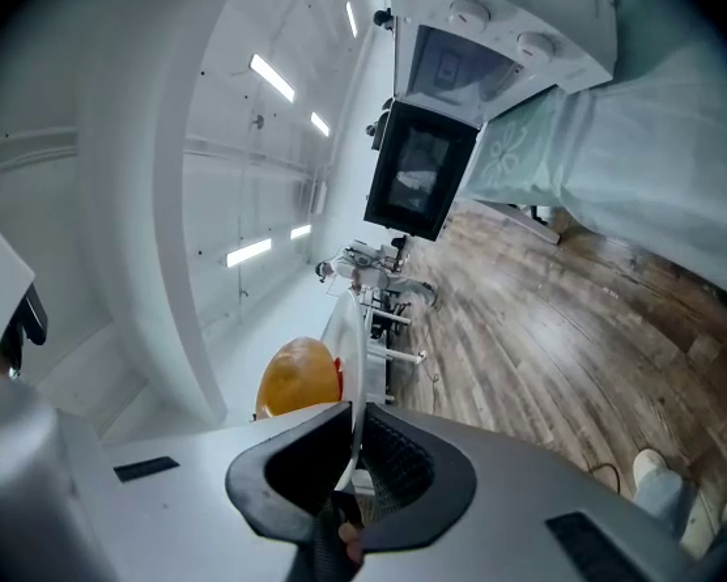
Tell me the distance between the camera and point (255,243). (Unit: meters)
Answer: 3.0 m
Find the distance between point (253,253) and the camera. (Unit: meters)
Answer: 3.0 m
Check whether the camera can see a dark panel.
Answer: Yes
